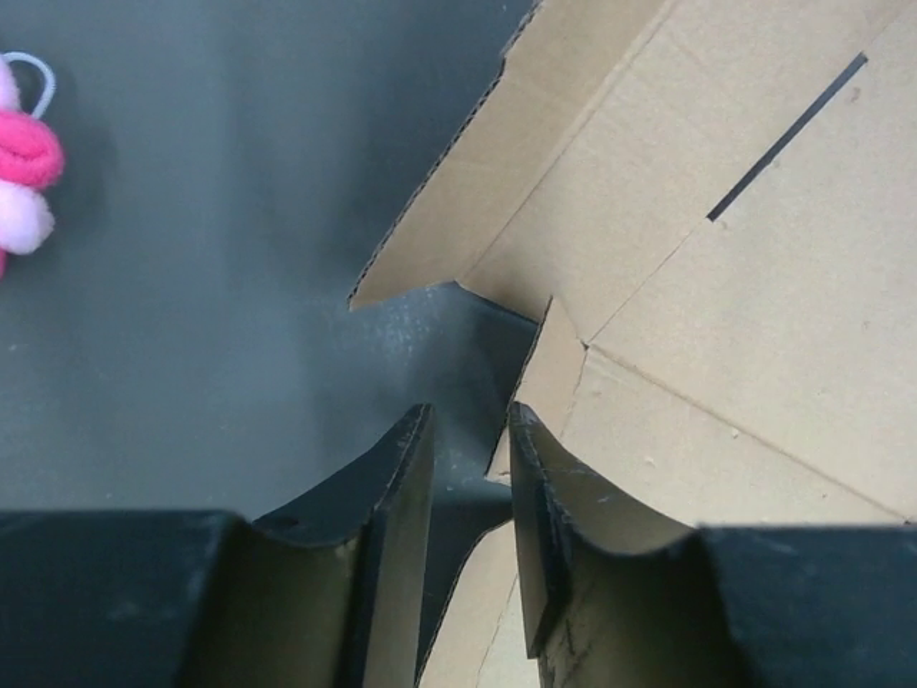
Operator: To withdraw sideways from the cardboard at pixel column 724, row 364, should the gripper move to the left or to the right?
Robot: left
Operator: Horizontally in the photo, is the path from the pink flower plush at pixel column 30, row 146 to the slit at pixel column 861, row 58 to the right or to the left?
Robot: right
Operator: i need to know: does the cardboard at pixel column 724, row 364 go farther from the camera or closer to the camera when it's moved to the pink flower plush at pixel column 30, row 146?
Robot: closer
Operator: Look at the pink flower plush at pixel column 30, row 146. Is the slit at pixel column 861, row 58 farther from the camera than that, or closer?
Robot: farther
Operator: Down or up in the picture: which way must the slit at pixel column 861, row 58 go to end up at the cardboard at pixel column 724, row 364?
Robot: down
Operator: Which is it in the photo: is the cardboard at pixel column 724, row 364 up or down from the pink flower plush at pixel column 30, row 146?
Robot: down
